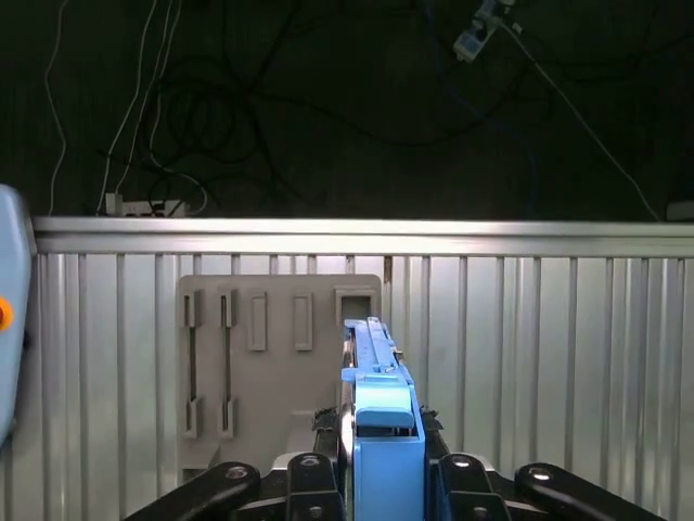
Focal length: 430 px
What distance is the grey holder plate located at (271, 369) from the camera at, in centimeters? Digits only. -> 44.1
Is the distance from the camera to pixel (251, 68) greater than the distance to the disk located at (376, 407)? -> Yes
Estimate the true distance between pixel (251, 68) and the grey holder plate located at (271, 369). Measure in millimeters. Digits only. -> 1077
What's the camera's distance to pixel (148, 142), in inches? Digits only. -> 49.6
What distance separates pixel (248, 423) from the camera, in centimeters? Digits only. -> 44.4
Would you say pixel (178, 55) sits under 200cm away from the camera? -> Yes
